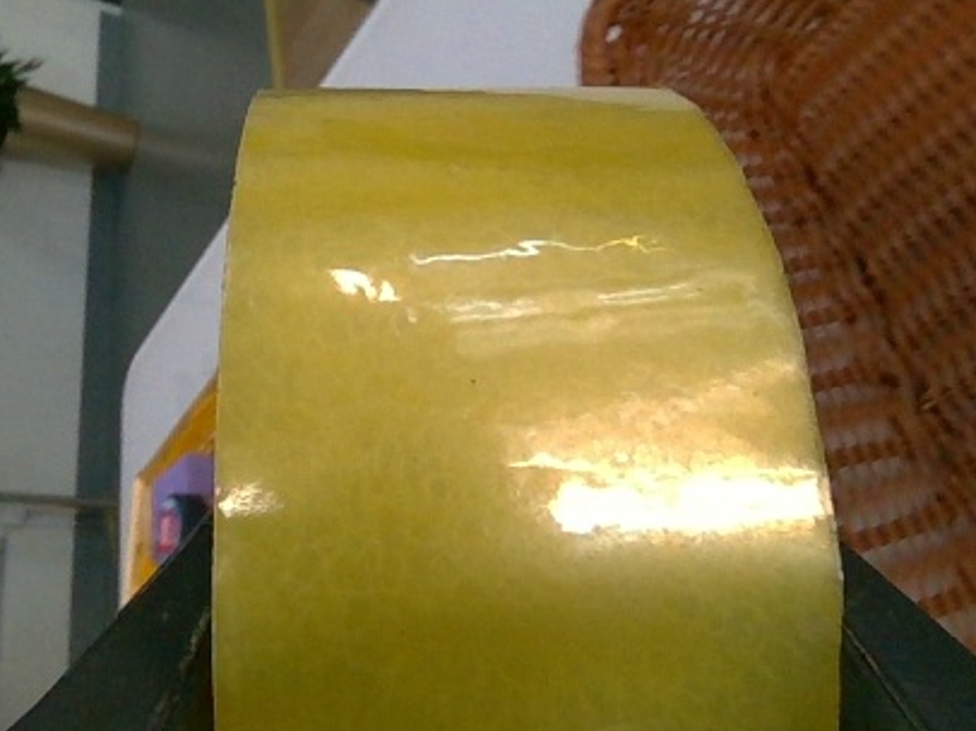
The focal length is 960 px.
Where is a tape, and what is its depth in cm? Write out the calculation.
Position in the image: (527, 491)
Endpoints: (217, 472), (825, 472)
Span in pixels = 825 − 217 = 608 px
Real span ≈ 4.7 cm
Distance from the camera = focal length × real span / span in pixels = 960 × 4.7 / 608 = 7.4 cm
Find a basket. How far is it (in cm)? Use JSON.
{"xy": [957, 183], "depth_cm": 28.0}
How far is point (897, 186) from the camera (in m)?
0.30
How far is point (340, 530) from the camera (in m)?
0.07
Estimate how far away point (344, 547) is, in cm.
7.0
